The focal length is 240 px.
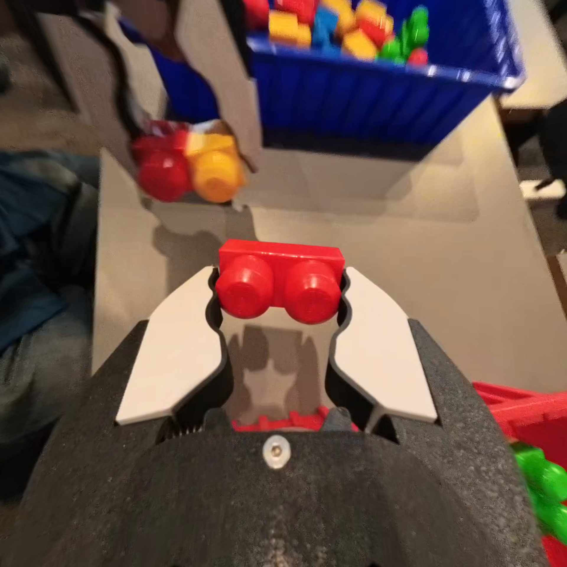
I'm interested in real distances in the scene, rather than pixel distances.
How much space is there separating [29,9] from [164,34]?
0.062 metres

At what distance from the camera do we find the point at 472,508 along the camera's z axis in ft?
0.148

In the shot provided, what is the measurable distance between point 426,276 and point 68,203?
589 millimetres

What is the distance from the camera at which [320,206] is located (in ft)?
1.027

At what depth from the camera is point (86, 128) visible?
1159 millimetres

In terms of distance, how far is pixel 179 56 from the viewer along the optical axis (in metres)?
0.162

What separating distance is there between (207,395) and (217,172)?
0.130m

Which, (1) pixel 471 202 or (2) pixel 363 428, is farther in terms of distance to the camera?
(1) pixel 471 202

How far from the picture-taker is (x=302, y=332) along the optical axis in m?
0.276

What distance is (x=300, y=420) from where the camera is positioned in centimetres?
23.6

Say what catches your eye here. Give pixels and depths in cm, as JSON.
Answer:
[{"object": "two-stud red block", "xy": [279, 276], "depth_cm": 12.1}]

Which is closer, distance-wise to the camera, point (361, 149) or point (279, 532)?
point (279, 532)

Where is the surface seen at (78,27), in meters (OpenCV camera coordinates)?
(-0.100, -0.125, 0.116)

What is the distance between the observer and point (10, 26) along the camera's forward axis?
0.152 m

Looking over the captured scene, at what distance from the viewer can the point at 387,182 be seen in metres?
0.333

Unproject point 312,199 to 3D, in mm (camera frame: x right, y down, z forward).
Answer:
(39, -111, 314)

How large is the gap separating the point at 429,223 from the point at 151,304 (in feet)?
1.204

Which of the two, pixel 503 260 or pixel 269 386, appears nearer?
pixel 269 386
